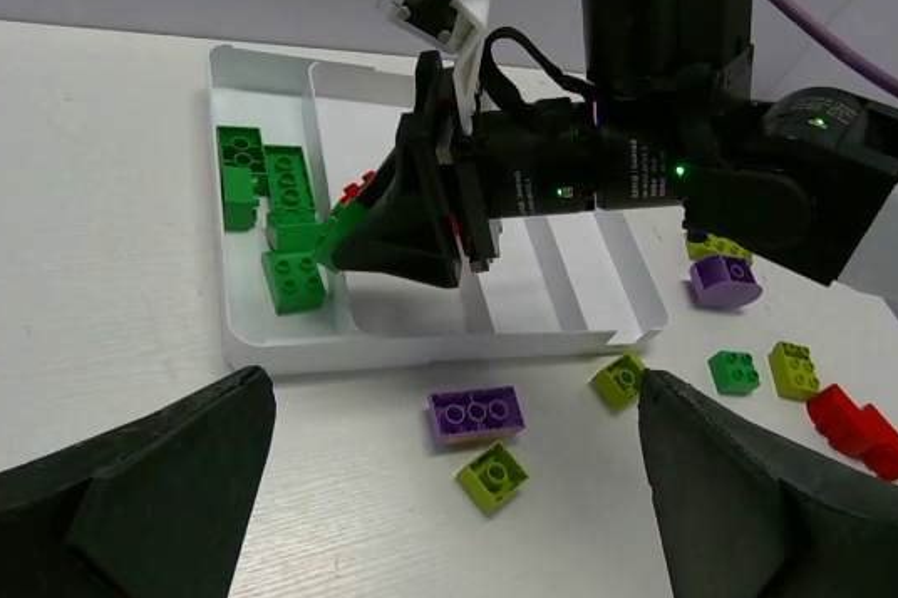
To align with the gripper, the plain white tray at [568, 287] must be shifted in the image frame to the left.
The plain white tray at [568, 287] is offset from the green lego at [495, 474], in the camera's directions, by 6.2 cm to the right, 12.6 cm up and 9.8 cm forward.
